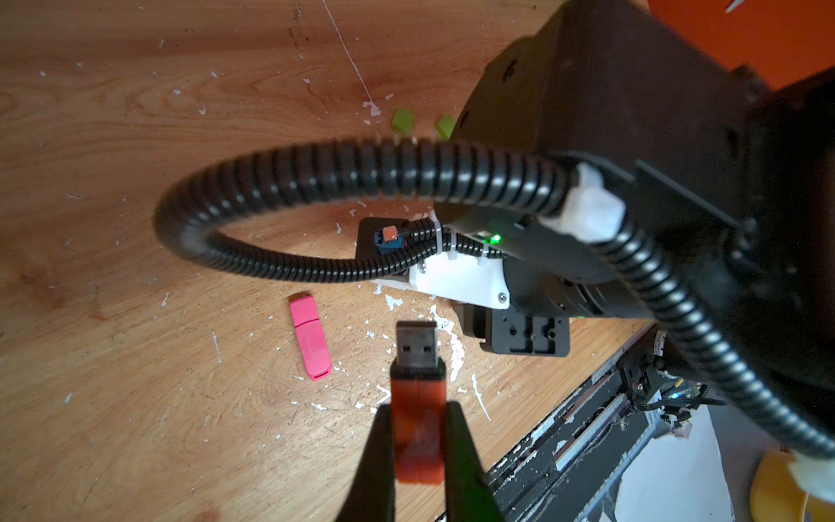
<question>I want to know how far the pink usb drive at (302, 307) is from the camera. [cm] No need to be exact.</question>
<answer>Approximately 22 cm</answer>
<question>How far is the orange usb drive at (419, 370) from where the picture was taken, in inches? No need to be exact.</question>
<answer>Approximately 3 in</answer>
